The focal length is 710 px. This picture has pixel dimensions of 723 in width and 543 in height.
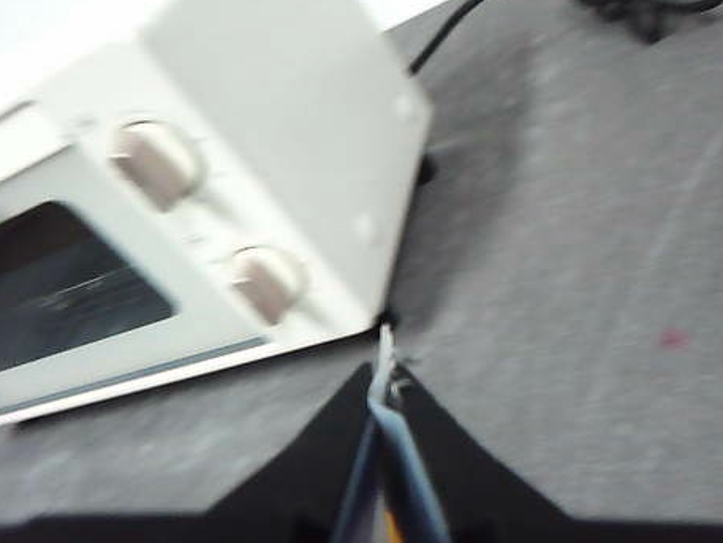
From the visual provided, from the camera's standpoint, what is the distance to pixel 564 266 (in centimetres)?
35.4

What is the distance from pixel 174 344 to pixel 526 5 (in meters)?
0.423

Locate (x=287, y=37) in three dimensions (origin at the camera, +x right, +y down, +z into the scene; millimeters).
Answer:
(-37, -118, 355)

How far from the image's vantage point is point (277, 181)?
0.318 meters

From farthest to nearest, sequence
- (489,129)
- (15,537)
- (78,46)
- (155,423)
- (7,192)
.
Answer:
(489,129)
(155,423)
(7,192)
(78,46)
(15,537)

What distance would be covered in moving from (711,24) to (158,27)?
1.117 feet

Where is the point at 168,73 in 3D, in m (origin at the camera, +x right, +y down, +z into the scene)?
(-0.075, -0.078, 0.279)

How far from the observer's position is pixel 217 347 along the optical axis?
0.397 meters

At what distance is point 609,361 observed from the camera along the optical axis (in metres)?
0.298

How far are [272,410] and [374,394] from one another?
0.985 ft

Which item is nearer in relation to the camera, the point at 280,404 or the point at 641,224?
the point at 641,224

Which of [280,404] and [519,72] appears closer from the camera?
[280,404]

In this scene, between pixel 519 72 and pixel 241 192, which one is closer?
pixel 241 192

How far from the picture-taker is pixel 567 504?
0.266 m

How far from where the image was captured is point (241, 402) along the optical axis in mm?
425

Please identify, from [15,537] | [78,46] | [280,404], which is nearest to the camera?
[15,537]

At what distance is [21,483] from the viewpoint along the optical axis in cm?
49.8

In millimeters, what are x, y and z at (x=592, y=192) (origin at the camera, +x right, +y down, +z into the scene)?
(125, -43, 382)

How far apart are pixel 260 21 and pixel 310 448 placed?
0.285 meters

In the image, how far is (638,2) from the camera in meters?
0.450

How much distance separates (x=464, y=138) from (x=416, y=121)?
0.047m

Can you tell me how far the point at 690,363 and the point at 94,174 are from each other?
261 mm

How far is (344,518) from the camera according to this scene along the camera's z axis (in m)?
0.085
